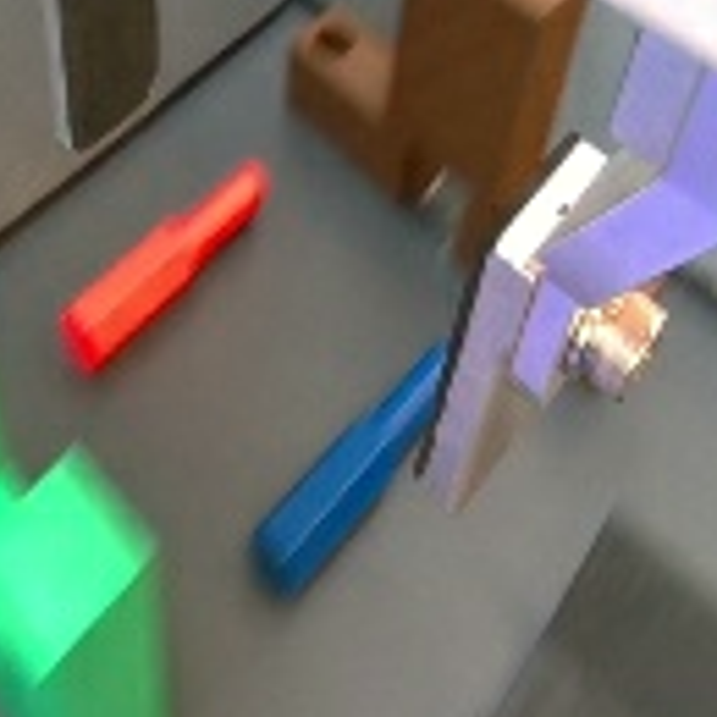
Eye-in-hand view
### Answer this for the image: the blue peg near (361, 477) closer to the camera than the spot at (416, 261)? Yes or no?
yes

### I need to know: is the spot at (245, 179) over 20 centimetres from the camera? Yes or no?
yes

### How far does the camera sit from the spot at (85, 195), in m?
Roughly 0.383 metres from the viewpoint.

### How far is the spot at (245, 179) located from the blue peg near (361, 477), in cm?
approx 12.4 centimetres

